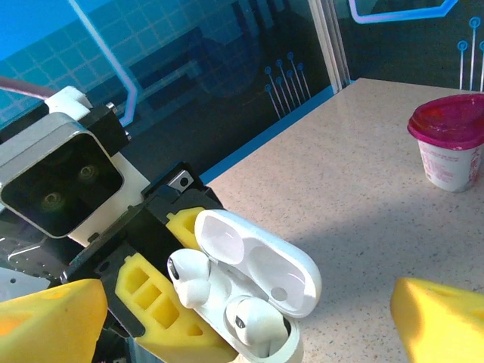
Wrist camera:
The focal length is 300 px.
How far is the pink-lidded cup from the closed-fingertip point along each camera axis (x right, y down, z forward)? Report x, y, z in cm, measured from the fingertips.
(24.8, -10.7, 26.6)
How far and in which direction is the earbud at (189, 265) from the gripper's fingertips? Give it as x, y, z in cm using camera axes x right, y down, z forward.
(-2.2, -0.3, 2.2)
